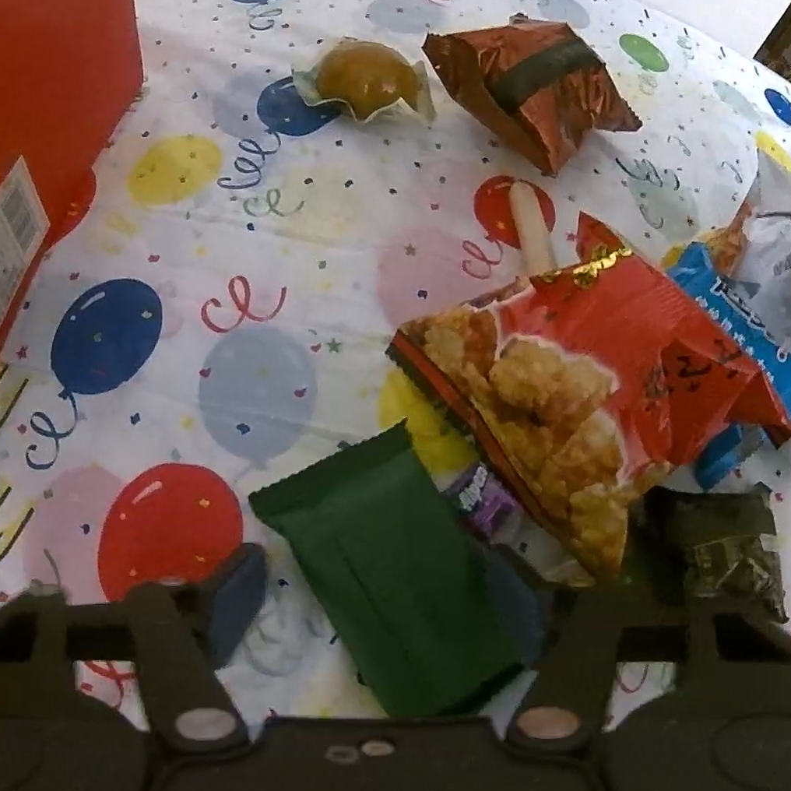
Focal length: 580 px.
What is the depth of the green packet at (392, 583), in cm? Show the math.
True size ≈ 4.2 cm
Edge pixels: (331, 621), (468, 538)
Apparent size = √((468 - 331)² + (621 - 538)²) = 160 px
Depth = focal length × true size / apparent size = 580 × 4.2 / 160 = 15.2 cm
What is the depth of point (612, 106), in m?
0.226
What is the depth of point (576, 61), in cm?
20.1
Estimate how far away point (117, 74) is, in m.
0.191
